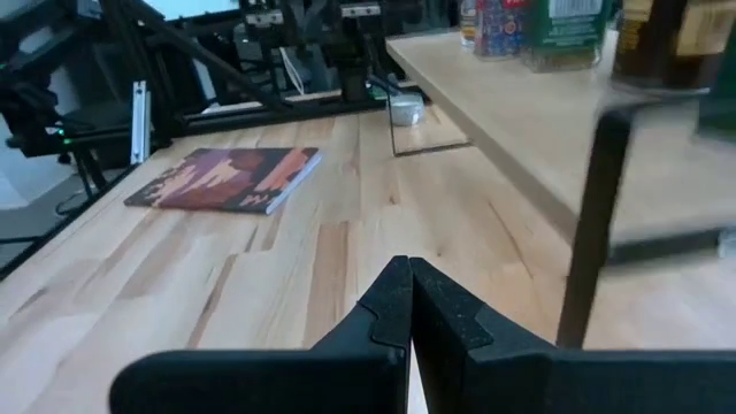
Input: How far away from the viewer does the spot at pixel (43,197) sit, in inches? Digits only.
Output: 93.3
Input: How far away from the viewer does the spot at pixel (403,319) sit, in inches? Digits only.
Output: 2.7
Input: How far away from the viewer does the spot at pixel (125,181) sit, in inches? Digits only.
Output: 21.5
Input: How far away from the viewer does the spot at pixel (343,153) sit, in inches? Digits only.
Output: 21.3
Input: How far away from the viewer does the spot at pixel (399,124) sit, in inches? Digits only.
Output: 24.0
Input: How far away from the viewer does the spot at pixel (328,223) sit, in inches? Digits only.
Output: 15.3
